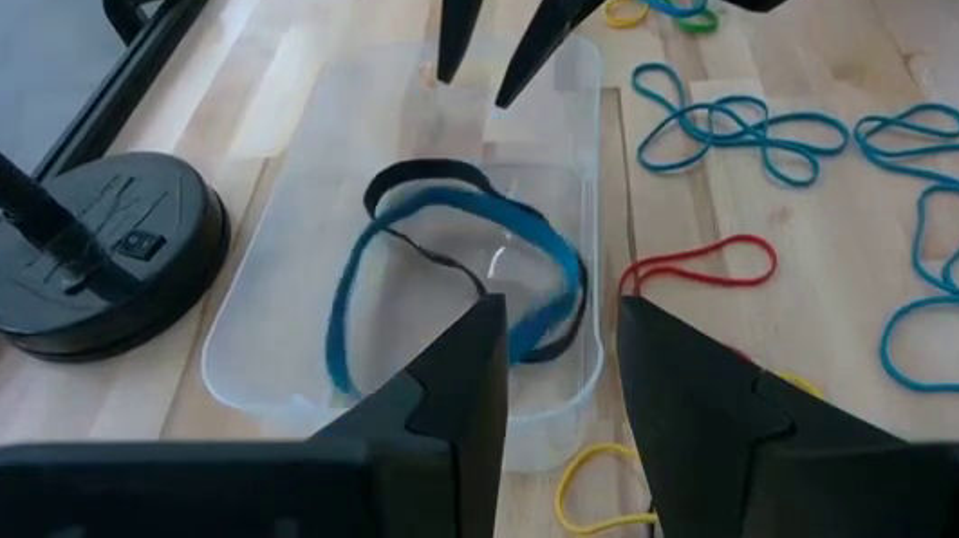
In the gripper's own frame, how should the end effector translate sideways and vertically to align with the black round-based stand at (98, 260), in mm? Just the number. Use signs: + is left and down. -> +226, +68
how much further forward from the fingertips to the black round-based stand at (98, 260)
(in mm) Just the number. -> 179
